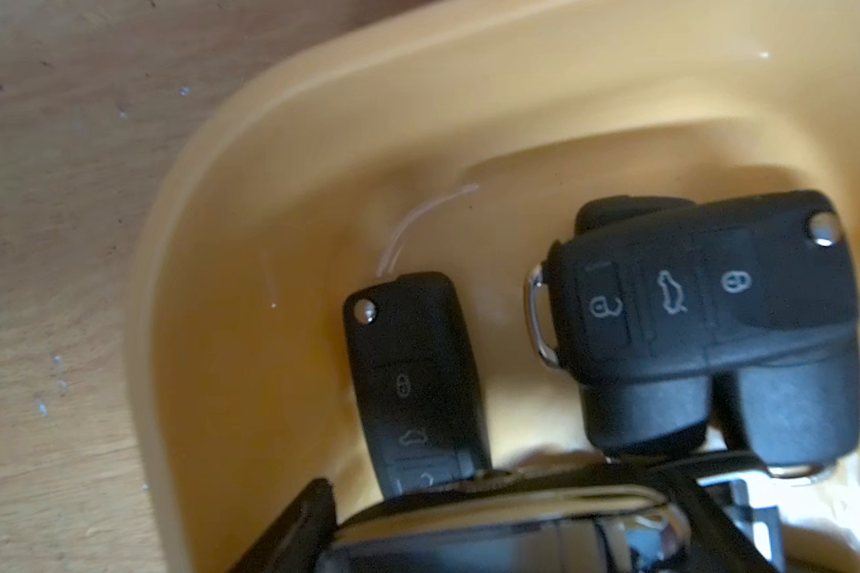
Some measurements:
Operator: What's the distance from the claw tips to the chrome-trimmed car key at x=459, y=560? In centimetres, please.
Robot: 3 cm
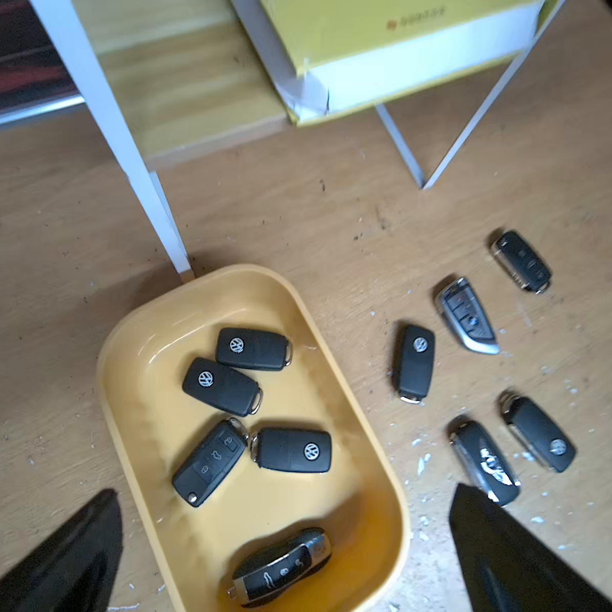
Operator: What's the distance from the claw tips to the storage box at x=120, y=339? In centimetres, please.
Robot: 22 cm
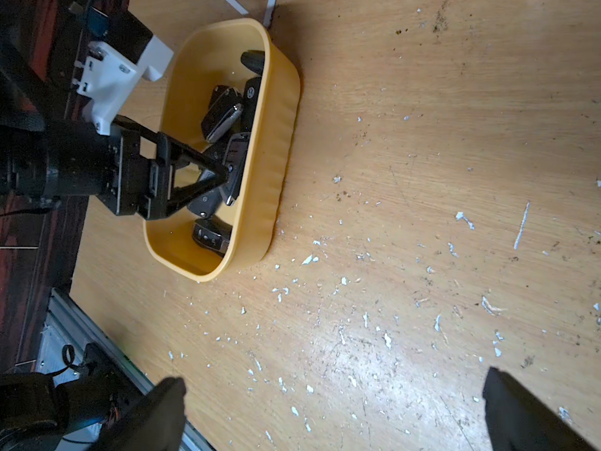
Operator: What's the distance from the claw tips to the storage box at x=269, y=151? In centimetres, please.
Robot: 25 cm
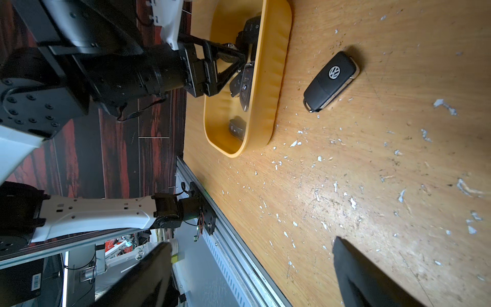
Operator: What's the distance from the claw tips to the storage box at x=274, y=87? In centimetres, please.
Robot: 22 cm
